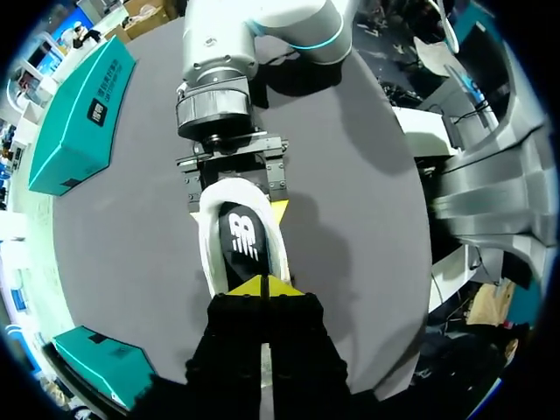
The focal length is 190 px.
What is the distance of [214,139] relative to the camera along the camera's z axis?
0.494 ft

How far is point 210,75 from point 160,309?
1.176ft

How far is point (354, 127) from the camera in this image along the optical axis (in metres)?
0.284

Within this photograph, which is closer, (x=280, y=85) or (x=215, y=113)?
(x=215, y=113)

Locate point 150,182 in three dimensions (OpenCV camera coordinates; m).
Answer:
(-0.212, -0.047, 0.269)

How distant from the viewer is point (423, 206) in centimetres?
27.0

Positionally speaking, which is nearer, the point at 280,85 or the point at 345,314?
the point at 345,314

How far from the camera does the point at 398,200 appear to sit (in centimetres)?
27.0

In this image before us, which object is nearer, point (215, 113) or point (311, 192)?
point (215, 113)

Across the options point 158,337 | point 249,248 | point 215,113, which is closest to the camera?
point 215,113

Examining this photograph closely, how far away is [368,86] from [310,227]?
331 millimetres

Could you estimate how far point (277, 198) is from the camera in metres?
0.210

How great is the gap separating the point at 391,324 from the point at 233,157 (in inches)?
16.17

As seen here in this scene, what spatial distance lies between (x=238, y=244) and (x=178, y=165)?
121 mm

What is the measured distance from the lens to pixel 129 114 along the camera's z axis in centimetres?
28.4

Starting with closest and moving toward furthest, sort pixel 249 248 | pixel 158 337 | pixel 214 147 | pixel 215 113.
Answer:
pixel 215 113 → pixel 214 147 → pixel 249 248 → pixel 158 337

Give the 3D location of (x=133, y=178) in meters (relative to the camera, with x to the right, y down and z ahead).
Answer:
(-0.260, -0.056, 0.269)

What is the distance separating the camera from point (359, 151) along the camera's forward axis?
0.914 ft

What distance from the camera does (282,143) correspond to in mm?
197

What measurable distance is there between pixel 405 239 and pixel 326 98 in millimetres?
292

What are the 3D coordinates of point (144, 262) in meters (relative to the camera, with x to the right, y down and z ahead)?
(-0.222, 0.092, 0.254)

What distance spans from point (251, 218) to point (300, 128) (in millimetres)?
172

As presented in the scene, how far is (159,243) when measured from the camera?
259 mm
